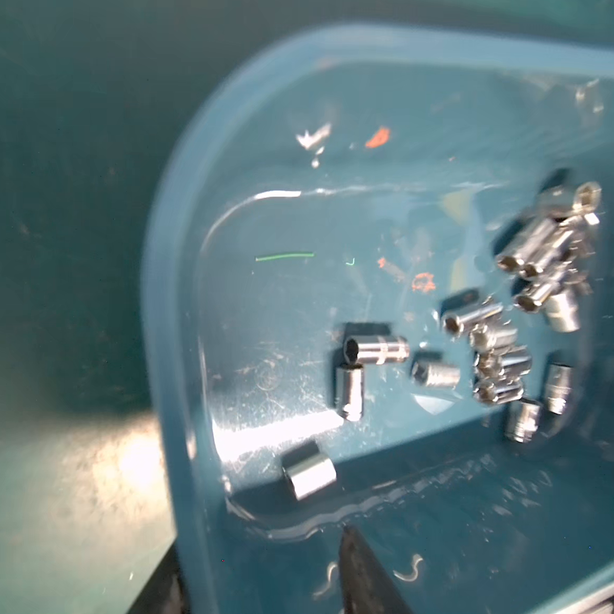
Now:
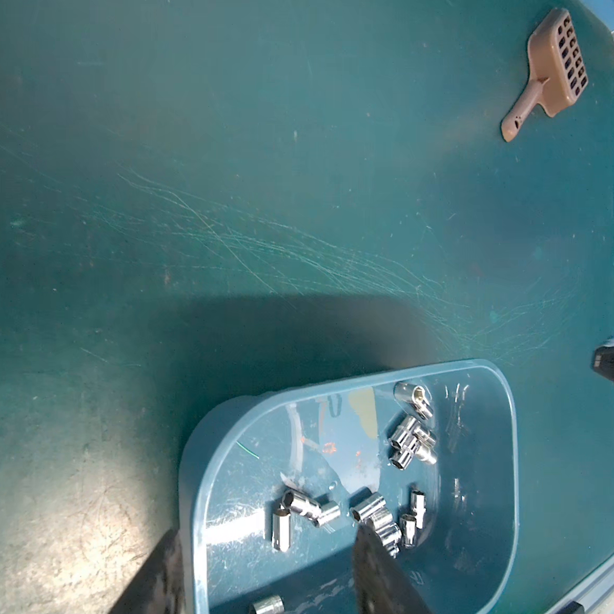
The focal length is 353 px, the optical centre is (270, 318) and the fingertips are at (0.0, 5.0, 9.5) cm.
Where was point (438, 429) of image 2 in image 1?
[600, 271]
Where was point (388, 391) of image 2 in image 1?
[522, 195]
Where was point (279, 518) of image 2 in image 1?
[349, 373]
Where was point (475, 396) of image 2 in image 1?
out of view
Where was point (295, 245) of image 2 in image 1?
out of view
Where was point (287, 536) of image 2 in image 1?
[358, 402]
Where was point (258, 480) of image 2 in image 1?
[308, 318]
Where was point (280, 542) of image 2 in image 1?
[349, 409]
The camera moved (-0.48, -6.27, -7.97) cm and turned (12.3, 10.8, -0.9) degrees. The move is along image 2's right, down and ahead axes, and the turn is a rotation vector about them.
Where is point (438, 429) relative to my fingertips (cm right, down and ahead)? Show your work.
In image 1: (600, 271)
Lens distortion: small, but non-square pixels can throw off triangulation
Estimated depth: about 30.0 cm
Right of the camera: about 14.3 cm
Down from the camera: about 8.8 cm
Offset = (right, down, depth) - fingertips = (14.3, 8.8, 30.0) - (0.0, 5.0, 9.5) = (14.3, 3.8, 20.5) cm
If I closed now, would that point be between the fingertips? no
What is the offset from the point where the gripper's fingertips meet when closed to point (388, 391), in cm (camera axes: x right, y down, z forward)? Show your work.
In image 1: (522, 195)
Lens distortion: small, but non-square pixels can throw off triangulation
Estimated depth: about 27.5 cm
Right of the camera: about 9.2 cm
Down from the camera: about 5.3 cm
Offset = (right, down, depth) - fingertips = (9.2, 5.3, 27.5) - (0.0, 5.0, 9.5) = (9.2, 0.3, 18.0) cm
If I closed now, would that point be between the fingertips? no
